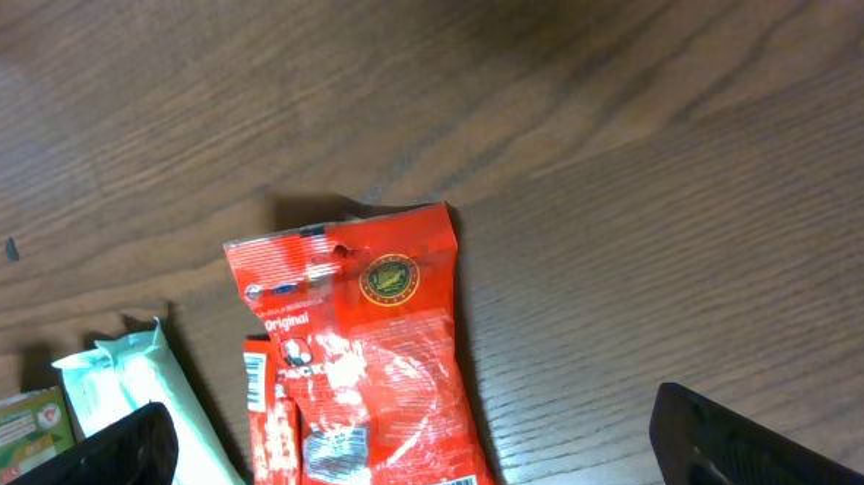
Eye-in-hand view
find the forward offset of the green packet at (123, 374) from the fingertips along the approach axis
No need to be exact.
15 cm.
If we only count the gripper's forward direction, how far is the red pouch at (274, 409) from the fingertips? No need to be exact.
14 cm.
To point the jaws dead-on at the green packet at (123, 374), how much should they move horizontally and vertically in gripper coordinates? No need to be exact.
16 cm to the left, then 10 cm down.
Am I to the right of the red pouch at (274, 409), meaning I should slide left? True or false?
True.
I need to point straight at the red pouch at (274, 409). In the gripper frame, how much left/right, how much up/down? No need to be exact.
7 cm to the left, then 12 cm down.
